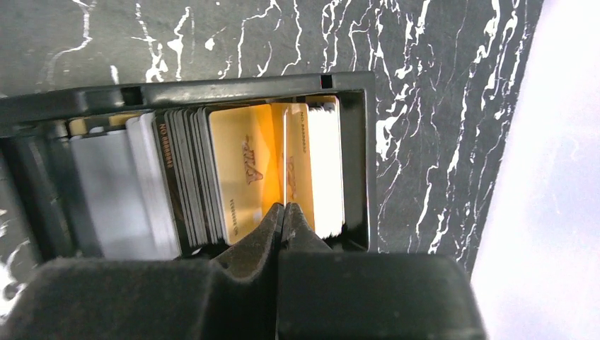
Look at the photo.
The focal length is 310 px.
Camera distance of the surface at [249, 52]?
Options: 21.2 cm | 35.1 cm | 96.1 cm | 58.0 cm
21.2 cm
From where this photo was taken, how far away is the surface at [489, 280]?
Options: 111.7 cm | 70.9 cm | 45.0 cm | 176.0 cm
45.0 cm
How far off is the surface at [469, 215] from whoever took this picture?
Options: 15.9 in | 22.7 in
15.9 in
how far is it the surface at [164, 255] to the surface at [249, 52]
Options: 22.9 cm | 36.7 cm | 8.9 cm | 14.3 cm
14.3 cm
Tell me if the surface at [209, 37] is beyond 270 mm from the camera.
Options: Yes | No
No
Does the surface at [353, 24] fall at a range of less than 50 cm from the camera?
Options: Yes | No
Yes
